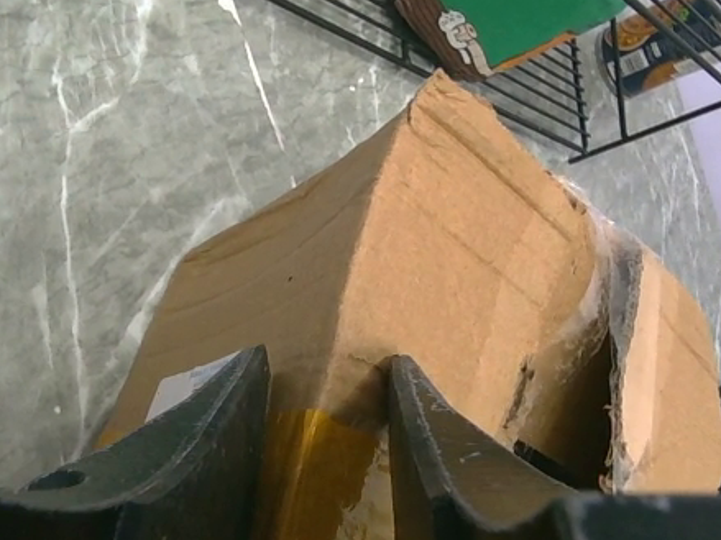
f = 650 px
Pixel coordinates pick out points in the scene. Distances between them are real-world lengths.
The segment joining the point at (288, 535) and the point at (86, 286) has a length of 19.2 centimetres.
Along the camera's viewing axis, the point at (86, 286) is 27.4 centimetres out.
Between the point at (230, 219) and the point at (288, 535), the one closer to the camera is the point at (288, 535).
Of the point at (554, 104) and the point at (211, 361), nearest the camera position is the point at (211, 361).
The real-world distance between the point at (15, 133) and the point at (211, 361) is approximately 15.6 centimetres.
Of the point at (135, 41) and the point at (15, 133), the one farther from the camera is the point at (135, 41).
